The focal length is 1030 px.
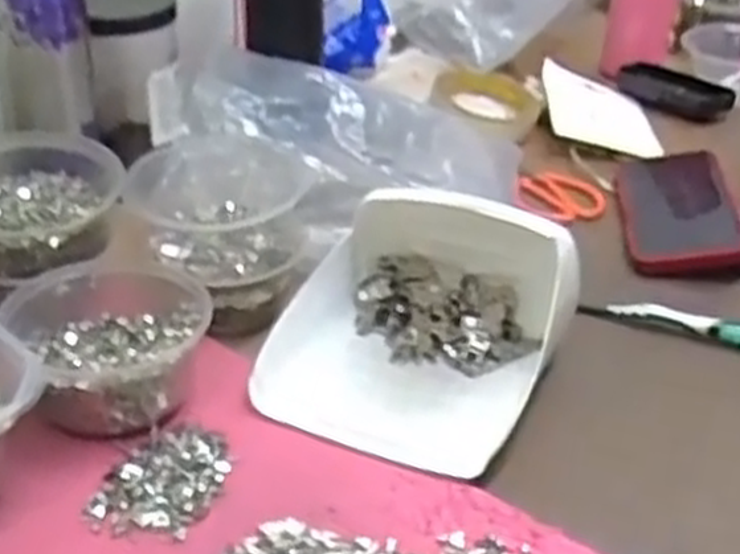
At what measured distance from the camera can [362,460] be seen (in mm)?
550

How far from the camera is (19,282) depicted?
60.8 centimetres

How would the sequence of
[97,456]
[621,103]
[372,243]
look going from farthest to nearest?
[621,103] > [372,243] > [97,456]

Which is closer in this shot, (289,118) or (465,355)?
(465,355)

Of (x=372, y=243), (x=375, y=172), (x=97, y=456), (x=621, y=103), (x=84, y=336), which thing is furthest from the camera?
(x=621, y=103)

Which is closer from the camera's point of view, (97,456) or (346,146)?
(97,456)

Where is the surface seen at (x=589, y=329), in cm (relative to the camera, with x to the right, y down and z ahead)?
(14.2, 3.4, 67.7)

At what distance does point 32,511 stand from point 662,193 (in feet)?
2.610

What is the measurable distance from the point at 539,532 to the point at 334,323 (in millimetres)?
197

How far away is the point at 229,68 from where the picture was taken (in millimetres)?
805

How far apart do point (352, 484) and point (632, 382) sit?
196 millimetres

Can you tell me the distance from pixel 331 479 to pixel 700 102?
0.622 m

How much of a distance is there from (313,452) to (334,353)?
87mm

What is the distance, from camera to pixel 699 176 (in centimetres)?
107.1

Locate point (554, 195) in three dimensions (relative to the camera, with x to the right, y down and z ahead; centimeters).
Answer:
(14.7, -6.6, 83.6)

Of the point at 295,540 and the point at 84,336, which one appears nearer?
the point at 295,540

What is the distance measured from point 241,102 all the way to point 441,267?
0.187m

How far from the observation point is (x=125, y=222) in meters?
0.650

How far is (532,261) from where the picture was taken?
64.9cm

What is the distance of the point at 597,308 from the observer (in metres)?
0.692

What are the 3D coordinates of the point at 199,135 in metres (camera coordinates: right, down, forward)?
(-0.120, -0.100, 0.722)

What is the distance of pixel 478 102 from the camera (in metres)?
0.938

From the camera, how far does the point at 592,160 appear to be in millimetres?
885
